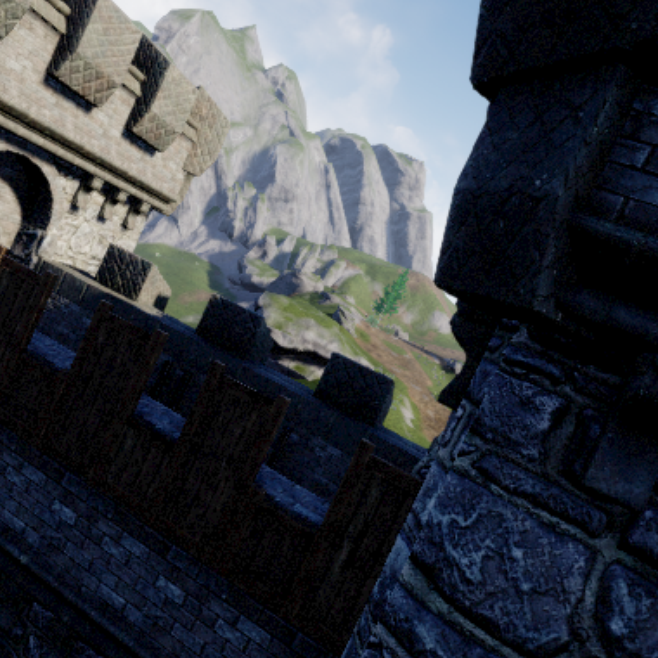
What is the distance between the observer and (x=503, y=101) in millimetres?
3645

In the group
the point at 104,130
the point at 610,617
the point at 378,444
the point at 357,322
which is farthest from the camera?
the point at 357,322

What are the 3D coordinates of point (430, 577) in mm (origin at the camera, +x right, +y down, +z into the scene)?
(635, 1583, 3655)

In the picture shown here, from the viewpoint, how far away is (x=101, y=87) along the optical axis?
11.0 m

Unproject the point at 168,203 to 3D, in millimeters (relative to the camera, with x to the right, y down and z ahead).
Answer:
(-4618, -3619, 15464)

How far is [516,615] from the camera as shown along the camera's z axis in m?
3.47

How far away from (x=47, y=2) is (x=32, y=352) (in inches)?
262

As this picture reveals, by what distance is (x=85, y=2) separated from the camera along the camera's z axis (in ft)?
32.9

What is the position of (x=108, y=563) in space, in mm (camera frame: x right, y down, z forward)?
(-2953, 3098, 7293)

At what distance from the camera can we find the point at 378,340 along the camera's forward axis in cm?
7097

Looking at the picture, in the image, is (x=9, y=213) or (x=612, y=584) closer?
(x=612, y=584)

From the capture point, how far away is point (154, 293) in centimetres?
1287

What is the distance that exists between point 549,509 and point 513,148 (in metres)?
2.20

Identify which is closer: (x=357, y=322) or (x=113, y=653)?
(x=113, y=653)

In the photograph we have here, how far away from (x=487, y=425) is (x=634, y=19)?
7.79 feet

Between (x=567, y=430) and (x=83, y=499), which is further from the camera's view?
(x=83, y=499)

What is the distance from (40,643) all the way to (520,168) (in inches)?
355

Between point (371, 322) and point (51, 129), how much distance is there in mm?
65570

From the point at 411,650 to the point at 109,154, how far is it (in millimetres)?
12228

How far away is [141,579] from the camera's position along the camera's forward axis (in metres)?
7.16

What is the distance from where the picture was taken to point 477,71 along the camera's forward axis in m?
3.79

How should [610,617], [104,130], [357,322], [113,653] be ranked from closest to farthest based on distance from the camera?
[610,617] < [113,653] < [104,130] < [357,322]

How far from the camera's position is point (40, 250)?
12.4 meters
